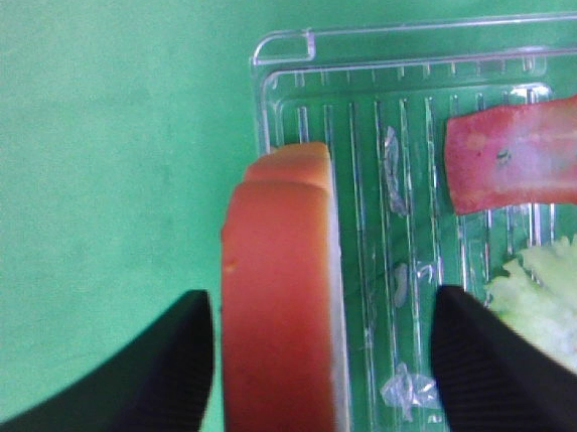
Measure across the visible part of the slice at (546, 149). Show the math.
True size ≈ 4.2 cm
Opposite edges: (542, 103), (552, 201)
Size in the image = sqrt((552 - 542)^2 + (201 - 103)^2) = 99 px
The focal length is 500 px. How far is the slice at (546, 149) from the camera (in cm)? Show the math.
Depth = focal length * true size / size in the image = 500 * 4.2 / 99 = 21.2 cm
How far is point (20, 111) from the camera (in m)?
0.203
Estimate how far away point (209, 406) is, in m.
0.220
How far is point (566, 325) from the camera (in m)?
0.210
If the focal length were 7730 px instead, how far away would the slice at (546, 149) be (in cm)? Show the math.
Depth = focal length * true size / size in the image = 7730 * 4.2 / 99 = 327.9 cm
